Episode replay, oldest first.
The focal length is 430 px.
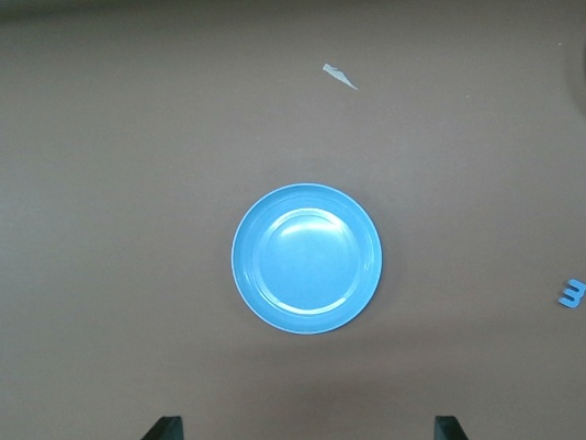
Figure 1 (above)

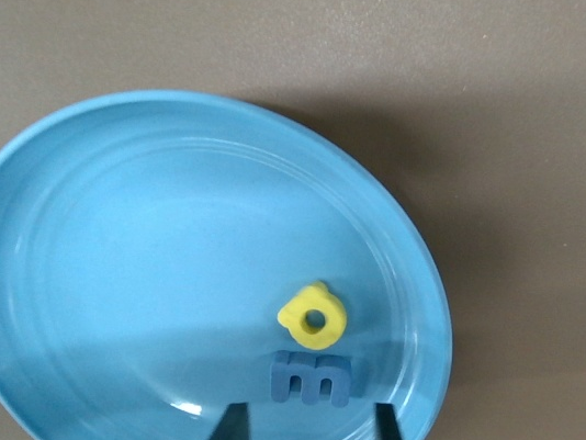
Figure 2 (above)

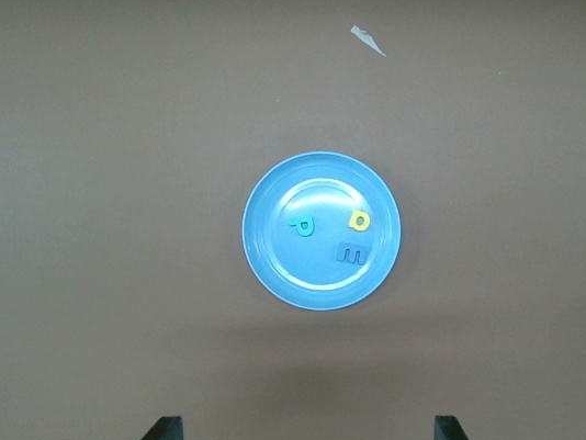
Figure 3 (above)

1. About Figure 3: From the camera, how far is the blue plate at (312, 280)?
It's roughly 55.3 centimeters from the lens.
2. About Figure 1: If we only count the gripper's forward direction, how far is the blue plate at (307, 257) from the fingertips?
Close to 41.6 centimeters.
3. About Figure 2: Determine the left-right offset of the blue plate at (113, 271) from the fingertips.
Best guess: 8.4 centimeters left.
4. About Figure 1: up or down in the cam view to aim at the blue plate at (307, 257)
Go up to aim at the blue plate at (307, 257).
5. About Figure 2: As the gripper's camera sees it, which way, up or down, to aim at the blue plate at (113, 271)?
Up, toward the blue plate at (113, 271).
